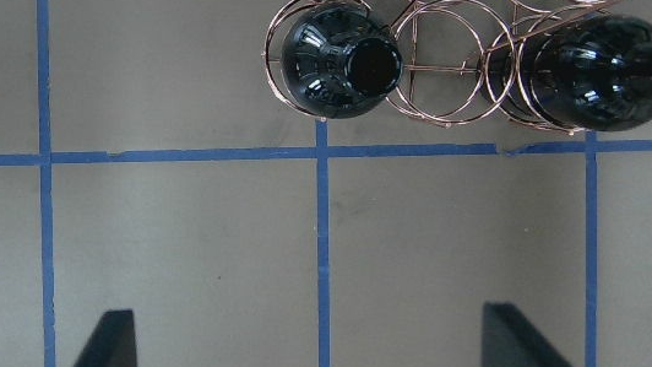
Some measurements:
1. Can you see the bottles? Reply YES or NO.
YES
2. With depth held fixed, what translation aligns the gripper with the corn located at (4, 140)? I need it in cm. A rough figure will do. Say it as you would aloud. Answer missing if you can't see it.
missing
